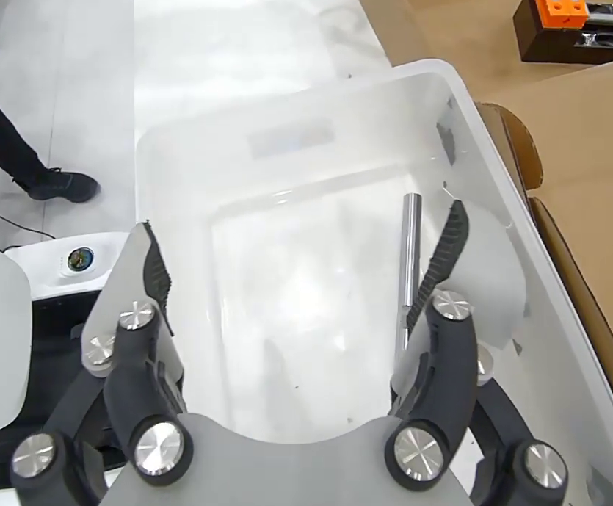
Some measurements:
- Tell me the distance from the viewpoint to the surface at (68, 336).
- 681 millimeters
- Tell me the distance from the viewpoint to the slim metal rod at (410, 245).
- 253 millimeters
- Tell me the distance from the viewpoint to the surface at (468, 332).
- 82 millimeters
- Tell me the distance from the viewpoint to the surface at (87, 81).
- 1214 millimeters
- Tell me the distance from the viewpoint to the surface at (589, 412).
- 146 millimeters
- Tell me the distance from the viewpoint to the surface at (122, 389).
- 75 millimeters
